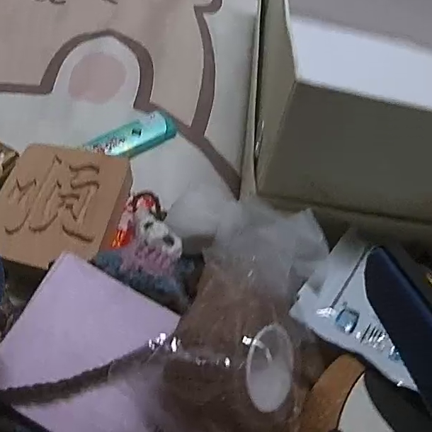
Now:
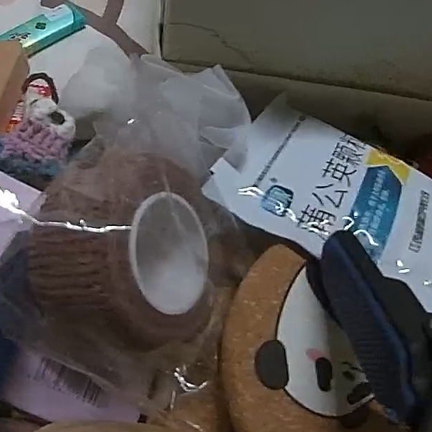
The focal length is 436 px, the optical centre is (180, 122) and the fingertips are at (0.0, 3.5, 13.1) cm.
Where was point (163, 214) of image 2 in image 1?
[270, 342]
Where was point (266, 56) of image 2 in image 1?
[343, 195]
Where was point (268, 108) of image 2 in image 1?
[342, 239]
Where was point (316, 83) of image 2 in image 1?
[380, 216]
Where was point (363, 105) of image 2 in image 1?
[416, 234]
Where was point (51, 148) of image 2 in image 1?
[162, 265]
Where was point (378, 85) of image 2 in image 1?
[429, 217]
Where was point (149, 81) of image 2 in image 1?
[252, 222]
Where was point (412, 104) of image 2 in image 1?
out of view
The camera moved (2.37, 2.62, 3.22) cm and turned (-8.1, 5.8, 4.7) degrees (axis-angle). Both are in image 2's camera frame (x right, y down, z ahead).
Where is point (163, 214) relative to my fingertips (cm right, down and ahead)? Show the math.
Same point in image 1: (270, 342)
Lens distortion: too large to triangulate
Estimated depth ≈ 9.8 cm
Right of the camera = (x − centre x) × depth ÷ focal length = (163 − 180) × 9.8 ÷ 436 = -0.4 cm
Down from the camera = (y − centre y) × depth ÷ focal length = (214 − 122) × 9.8 ÷ 436 = 2.1 cm
Offset = (right, down, depth) − fingertips = (-0.4, 2.1, 9.8) − (0.0, 3.5, 13.1) = (-0.4, -1.4, -3.3) cm
Is that point where the fingertips would close? no
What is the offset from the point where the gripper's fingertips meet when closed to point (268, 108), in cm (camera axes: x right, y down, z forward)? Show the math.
Same point in image 1: (342, 239)
Lens distortion: too large to triangulate
Estimated depth ≈ 16.5 cm
Right of the camera = (x − centre x) × depth ÷ focal length = (268 − 180) × 16.5 ÷ 436 = 3.3 cm
Down from the camera = (y − centre y) × depth ÷ focal length = (108 − 122) × 16.5 ÷ 436 = -0.5 cm
Offset = (right, down, depth) − fingertips = (3.3, -0.5, 16.5) − (0.0, 3.5, 13.1) = (3.3, -4.0, 3.4) cm
Is that point where the fingertips would close? no
